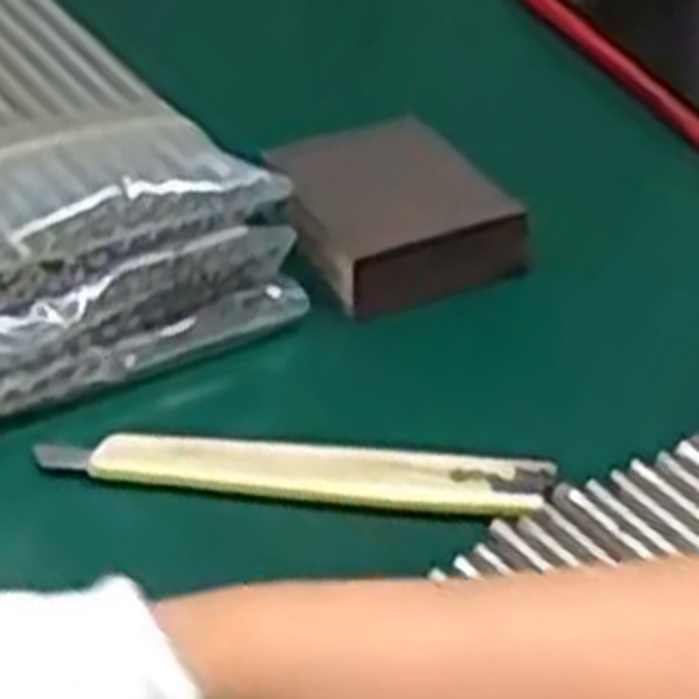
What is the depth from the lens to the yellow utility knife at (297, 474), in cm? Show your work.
Edge pixels: (32, 452), (548, 491)
Actual size across the line of sight: about 14.5 cm
Size in pixels = sqrt((548 - 32)^2 + (491 - 452)^2) = 517 px
Focal length: about 1710 px
Depth = focal length * actual size / size in pixels = 1710 * 14.5 / 517 = 48.0 cm
